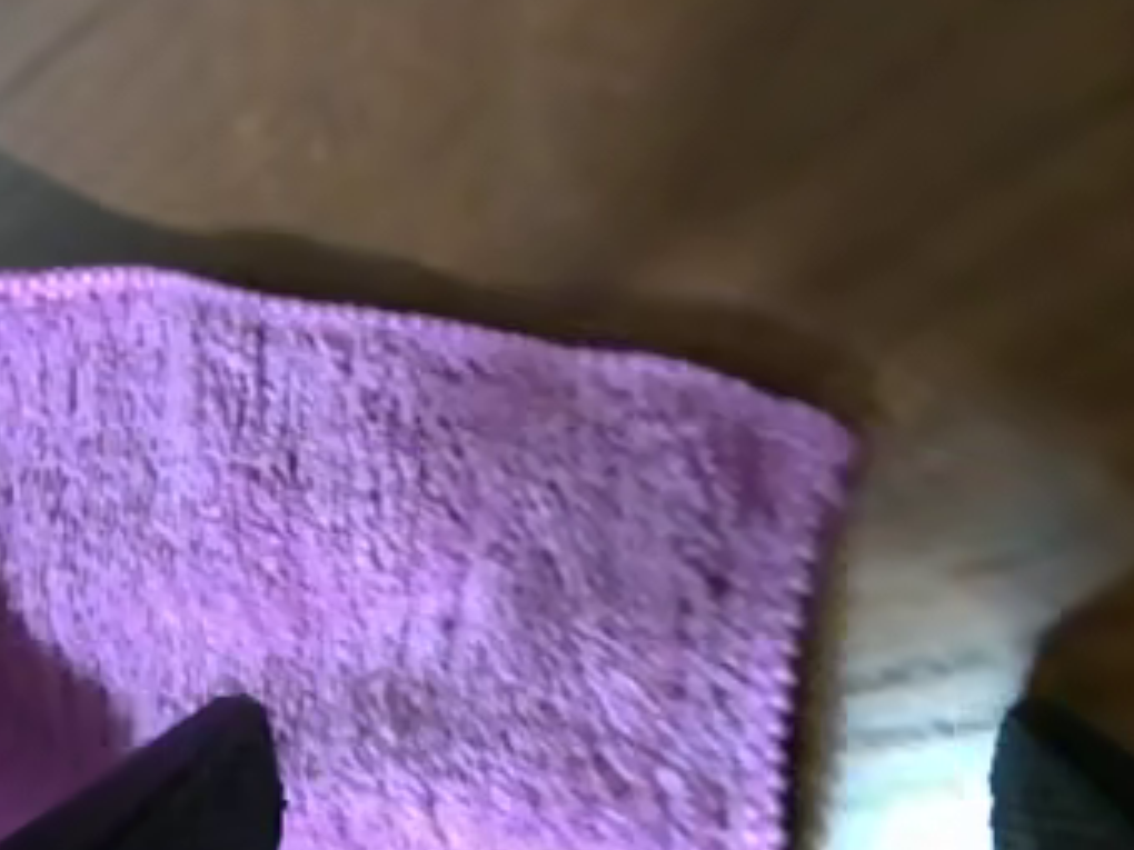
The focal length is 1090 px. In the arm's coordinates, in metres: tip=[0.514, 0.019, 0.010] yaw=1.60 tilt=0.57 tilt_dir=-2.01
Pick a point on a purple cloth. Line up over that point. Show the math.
Purple cloth: pixel (81, 498)
Going straight down, the gripper lands at: (715, 693)
Error right in the image ≈ -0.096 m
Error up in the image ≈ 0.007 m
Image right, in the arm's axes = (cos(yaw), sin(yaw)) = (cos(1.60), sin(1.60)) = (-0.029, 1.000)
Image up, in the arm's axes = (-sin(yaw), cos(yaw)) = (-1.000, -0.029)
Move = error right * image right + error up * image up = -0.096 * (-0.029, 1.000) + 0.007 * (-1.000, -0.029) = (-0.004, -0.096) m
New position = tip + move = (0.514, 0.019) + (-0.004, -0.096) = (0.510, -0.077) m
Length of the move = sqrt((-0.004)^2 + (-0.096)^2) = 0.096 m
Lined up before moving (within 0.02 m)? 0.096 >= 0.02, so no
